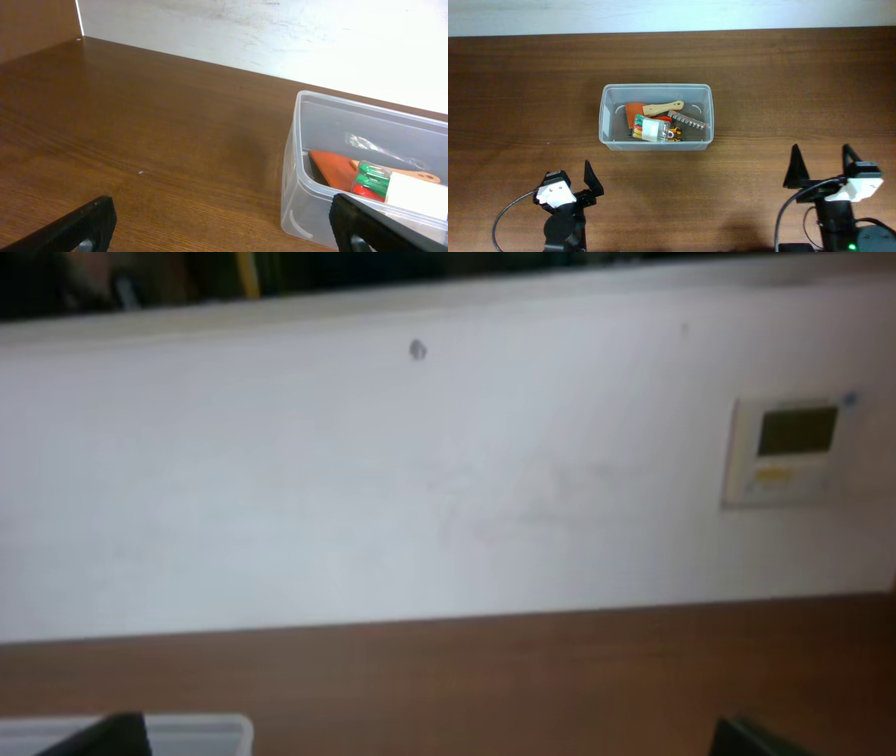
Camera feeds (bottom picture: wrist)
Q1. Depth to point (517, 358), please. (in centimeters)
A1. Approximately 62 cm.

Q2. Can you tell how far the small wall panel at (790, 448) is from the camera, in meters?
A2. 0.66 m, roughly.

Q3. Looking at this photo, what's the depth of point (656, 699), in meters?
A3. Its depth is about 0.59 m.

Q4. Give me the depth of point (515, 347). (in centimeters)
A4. About 62 cm from the camera.

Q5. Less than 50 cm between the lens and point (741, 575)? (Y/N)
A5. N.

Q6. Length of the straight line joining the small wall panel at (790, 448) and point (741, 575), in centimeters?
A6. That's roughly 17 cm.

